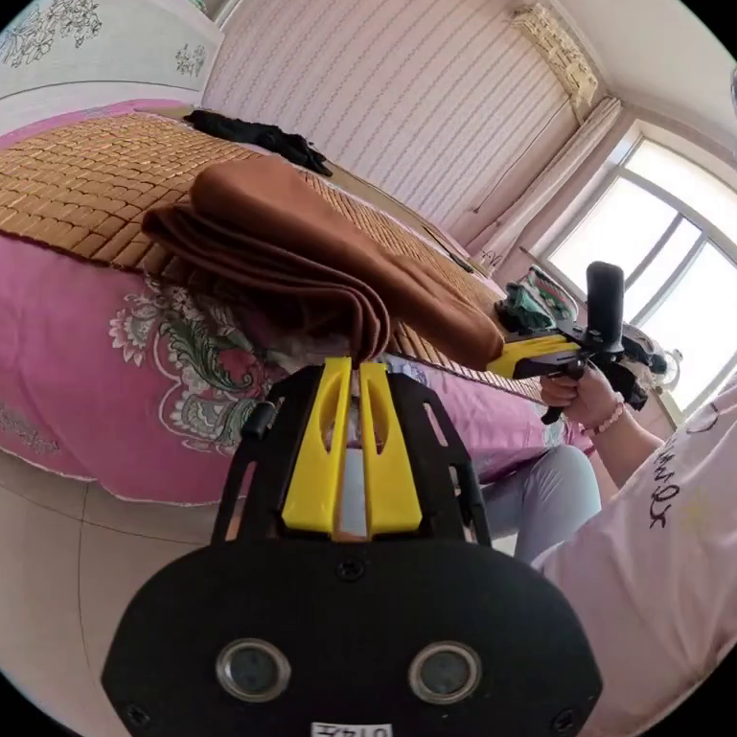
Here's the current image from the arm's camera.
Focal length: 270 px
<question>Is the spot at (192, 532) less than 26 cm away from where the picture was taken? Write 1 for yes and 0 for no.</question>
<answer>0</answer>
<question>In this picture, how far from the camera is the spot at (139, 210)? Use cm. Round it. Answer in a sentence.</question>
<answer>That's 20 cm.</answer>
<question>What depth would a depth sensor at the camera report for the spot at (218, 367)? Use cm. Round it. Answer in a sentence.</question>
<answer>It's about 17 cm away.</answer>
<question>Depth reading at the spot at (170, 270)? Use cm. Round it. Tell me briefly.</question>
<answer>18 cm, roughly.</answer>
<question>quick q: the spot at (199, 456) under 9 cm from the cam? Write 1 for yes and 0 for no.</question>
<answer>0</answer>
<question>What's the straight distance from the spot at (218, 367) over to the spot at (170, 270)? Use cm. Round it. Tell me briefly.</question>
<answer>Around 10 cm.</answer>
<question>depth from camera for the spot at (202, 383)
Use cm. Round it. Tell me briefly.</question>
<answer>Roughly 17 cm.</answer>
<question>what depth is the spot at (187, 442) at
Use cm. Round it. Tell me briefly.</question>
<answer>Roughly 18 cm from the viewpoint.</answer>
